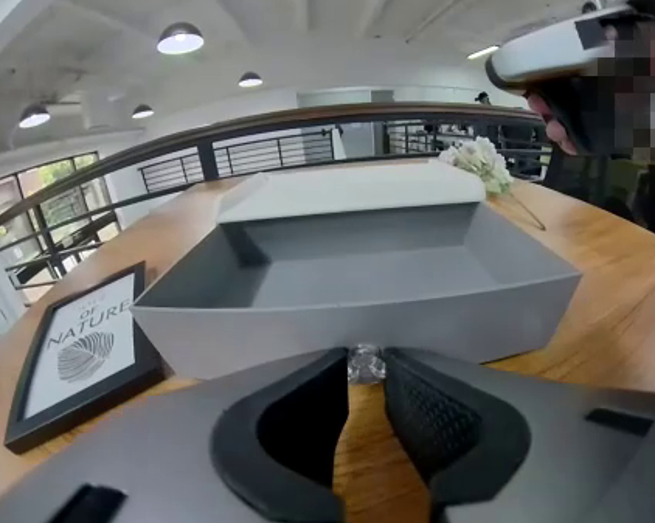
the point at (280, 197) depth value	0.22 m
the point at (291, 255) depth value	0.24 m
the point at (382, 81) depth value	5.25 m
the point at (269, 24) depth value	3.72 m
